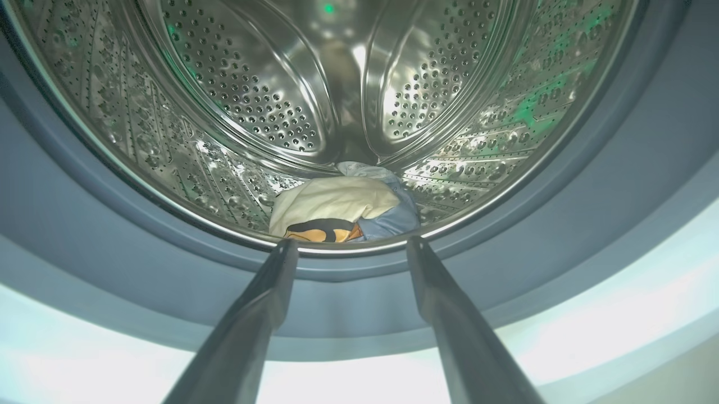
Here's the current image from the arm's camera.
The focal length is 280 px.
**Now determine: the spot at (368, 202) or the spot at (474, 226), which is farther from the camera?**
The spot at (368, 202).

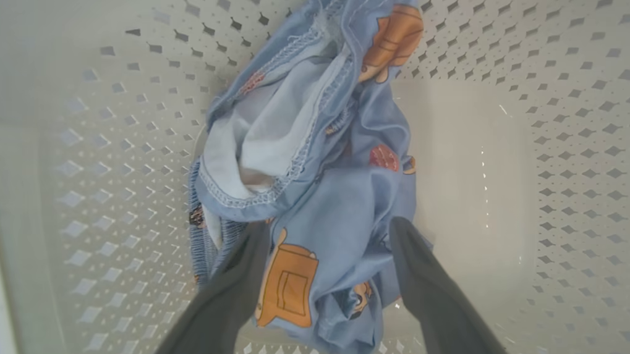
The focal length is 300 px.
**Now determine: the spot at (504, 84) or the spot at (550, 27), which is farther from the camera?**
The spot at (504, 84).

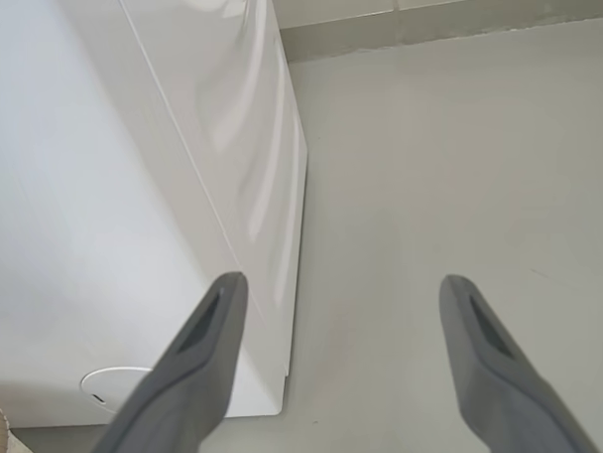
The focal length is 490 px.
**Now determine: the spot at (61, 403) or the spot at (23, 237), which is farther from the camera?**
The spot at (61, 403).

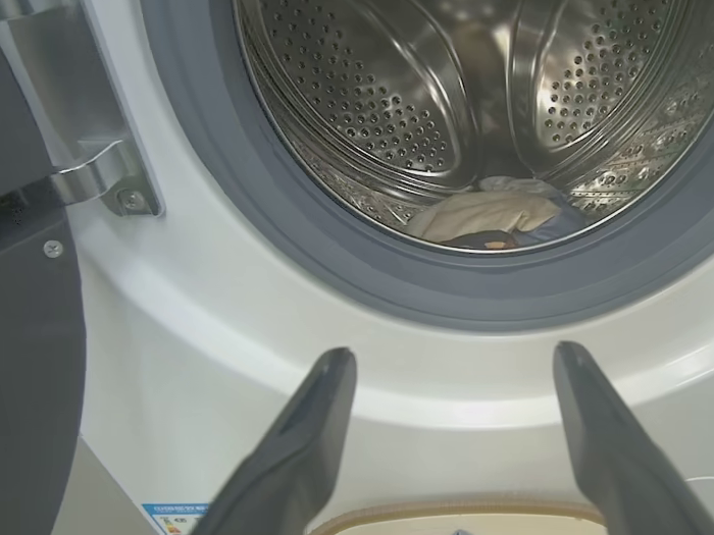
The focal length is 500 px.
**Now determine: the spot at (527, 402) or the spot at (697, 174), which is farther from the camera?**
The spot at (527, 402).

